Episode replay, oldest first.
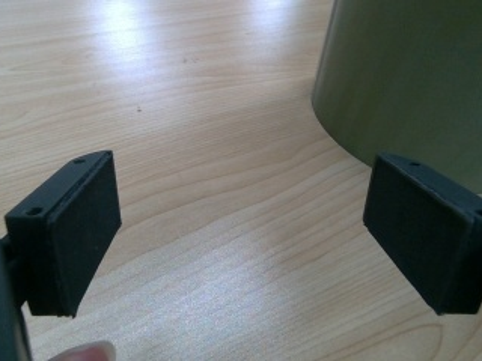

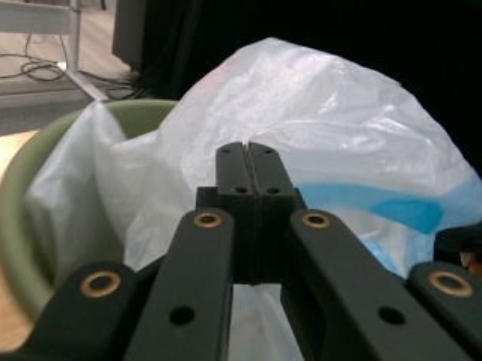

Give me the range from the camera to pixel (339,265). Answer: About 6.3 cm
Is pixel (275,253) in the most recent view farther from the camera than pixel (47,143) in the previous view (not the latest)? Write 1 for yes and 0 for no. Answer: 0
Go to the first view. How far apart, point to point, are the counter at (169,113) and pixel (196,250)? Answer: About 11.3 cm
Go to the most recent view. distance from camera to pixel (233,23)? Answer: About 148.5 cm
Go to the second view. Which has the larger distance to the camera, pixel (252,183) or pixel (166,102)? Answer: Pixel (166,102)
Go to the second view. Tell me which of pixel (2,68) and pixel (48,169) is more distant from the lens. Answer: Pixel (2,68)
